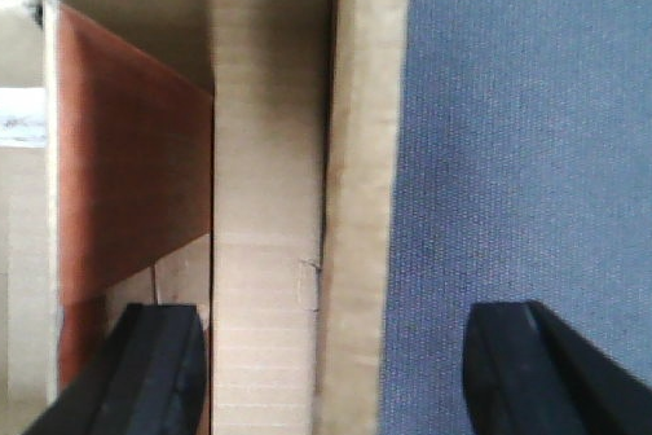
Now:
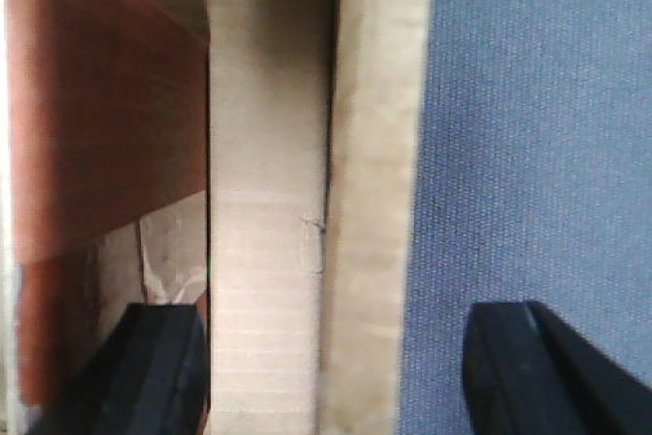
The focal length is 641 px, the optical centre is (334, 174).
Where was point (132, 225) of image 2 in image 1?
[149, 269]
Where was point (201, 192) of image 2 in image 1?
[205, 235]
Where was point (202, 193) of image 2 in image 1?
[207, 236]
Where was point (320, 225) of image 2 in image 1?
[316, 266]
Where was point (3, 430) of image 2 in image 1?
out of view
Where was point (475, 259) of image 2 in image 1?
[462, 297]
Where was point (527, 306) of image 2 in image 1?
on the gripper
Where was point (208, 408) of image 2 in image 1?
out of view
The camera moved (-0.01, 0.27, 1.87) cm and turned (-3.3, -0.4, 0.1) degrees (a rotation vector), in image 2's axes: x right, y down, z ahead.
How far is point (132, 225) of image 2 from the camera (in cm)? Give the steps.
Match in image 1: (149, 269)
Lens distortion: small
With the camera's turn undone = (149, 269) rotated by (3.3, 0.4, -0.1) degrees = (155, 232)
Shift in x = 155 - 132 = 23 px
Pixels from centre = 155 - 334 = -179 px
Depth = (focal length * move right - pixels from centre * move ahead) / shift = (641 * (-0.01) - (-179) * 1.87) / 23 = (-6.41 - (-334.73)) / 23 = 328.32 / 23 = 14.3 cm
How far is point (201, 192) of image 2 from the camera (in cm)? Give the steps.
Match in image 1: (205, 235)
Lens distortion: small
With the camera's turn undone = (205, 235) rotated by (3.3, 0.4, -0.1) degrees = (210, 198)
Shift in x = 210 - 201 = 9 px, too small to triangulate
Depth by eye ~ 24.5 cm
